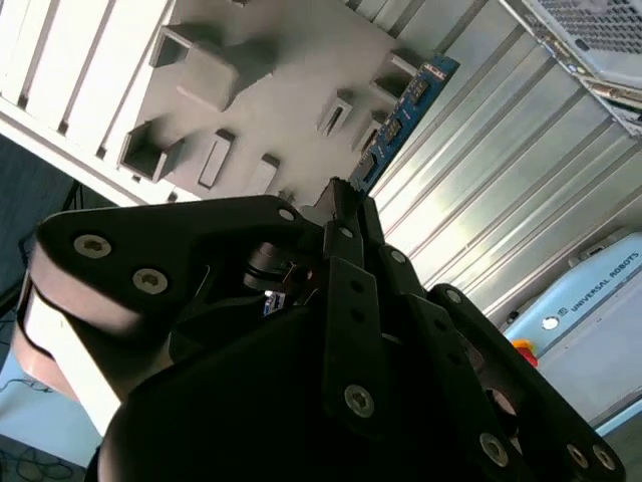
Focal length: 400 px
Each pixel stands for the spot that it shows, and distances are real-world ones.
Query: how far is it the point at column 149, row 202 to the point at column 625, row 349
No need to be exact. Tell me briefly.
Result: My estimate is 55 centimeters.
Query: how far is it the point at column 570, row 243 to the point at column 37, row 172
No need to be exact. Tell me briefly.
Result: My estimate is 152 centimeters.
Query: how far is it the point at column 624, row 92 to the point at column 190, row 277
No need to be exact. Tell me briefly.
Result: My estimate is 33 centimeters.
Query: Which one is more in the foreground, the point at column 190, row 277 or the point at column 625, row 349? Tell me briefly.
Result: Should be the point at column 190, row 277.
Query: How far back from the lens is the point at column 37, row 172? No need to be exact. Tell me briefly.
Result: 132 centimeters.
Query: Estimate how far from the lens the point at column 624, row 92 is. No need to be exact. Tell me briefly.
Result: The point at column 624, row 92 sits about 27 centimeters away.
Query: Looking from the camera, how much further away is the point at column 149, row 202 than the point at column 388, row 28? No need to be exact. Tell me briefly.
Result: Roughly 9 centimeters.
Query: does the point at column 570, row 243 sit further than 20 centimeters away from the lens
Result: yes
